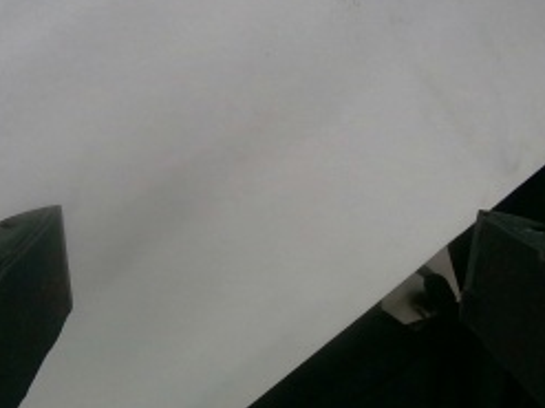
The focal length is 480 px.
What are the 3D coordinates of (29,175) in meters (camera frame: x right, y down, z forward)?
(-0.094, -0.011, 0.175)

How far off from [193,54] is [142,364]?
13.0cm

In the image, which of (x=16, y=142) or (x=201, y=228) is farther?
(x=201, y=228)

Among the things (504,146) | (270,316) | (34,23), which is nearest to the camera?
(34,23)

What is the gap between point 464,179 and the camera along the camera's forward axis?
0.234 metres

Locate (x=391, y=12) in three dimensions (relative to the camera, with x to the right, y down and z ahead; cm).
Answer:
(5.1, -8.4, 21.5)

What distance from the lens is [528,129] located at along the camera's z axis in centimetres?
24.2

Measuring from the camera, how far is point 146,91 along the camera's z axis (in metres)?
0.186

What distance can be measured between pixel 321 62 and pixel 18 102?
0.124 m

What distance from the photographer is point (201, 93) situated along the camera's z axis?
0.193 metres

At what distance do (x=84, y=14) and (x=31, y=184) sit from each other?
69 mm

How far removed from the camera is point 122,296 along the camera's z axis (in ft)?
0.625

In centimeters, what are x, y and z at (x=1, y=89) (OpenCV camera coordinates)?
(-10.2, -4.3, 16.9)

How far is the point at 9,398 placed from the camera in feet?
0.236

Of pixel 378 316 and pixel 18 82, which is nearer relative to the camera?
pixel 18 82

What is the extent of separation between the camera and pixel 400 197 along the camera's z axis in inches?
8.83

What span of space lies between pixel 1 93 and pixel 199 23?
0.268 ft

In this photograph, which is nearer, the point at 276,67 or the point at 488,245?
the point at 488,245

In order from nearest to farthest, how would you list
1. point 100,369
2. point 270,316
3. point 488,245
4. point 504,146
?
point 488,245 → point 100,369 → point 270,316 → point 504,146

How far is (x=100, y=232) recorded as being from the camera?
0.186 m

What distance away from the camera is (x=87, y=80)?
0.586 ft

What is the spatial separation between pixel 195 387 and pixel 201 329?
25 millimetres

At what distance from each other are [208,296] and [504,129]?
0.159 meters
